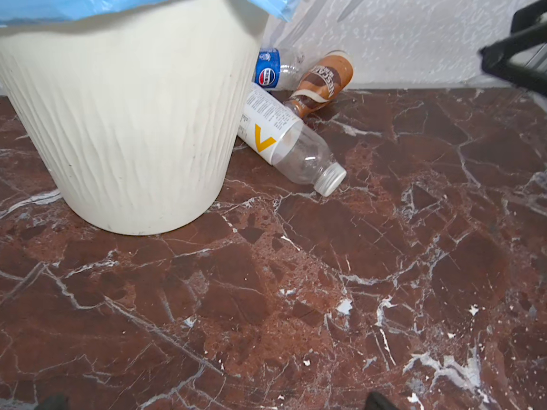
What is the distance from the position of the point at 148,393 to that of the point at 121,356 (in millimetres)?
42

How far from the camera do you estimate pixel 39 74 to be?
0.191m

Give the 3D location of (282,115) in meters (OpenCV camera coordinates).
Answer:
(0.006, -0.107, 0.433)

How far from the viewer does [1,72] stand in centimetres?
20.5

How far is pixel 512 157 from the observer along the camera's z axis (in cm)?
62.3

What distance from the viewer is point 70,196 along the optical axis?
0.310 meters

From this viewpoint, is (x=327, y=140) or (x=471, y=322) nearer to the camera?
(x=471, y=322)

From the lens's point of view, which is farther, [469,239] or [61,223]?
[469,239]

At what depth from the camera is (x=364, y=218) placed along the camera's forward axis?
458mm

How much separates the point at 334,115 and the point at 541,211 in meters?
0.328

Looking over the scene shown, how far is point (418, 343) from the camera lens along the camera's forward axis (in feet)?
1.214

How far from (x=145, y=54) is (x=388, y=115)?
1.660 ft

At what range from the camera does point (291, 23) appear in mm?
555

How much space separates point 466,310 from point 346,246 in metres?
0.148

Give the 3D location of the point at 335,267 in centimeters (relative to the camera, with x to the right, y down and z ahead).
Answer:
(7.0, 7.1, 39.9)

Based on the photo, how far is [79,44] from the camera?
17.4 centimetres

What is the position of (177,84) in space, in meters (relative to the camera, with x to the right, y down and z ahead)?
(-0.067, -0.076, 0.217)

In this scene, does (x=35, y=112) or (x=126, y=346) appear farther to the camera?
(x=126, y=346)

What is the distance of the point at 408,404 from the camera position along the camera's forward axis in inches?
12.91

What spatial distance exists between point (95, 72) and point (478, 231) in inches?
19.87

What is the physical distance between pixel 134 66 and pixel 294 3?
11.3cm

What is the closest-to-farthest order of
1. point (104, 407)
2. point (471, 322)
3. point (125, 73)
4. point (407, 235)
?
point (125, 73), point (104, 407), point (471, 322), point (407, 235)

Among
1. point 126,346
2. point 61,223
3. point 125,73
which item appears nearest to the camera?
point 125,73
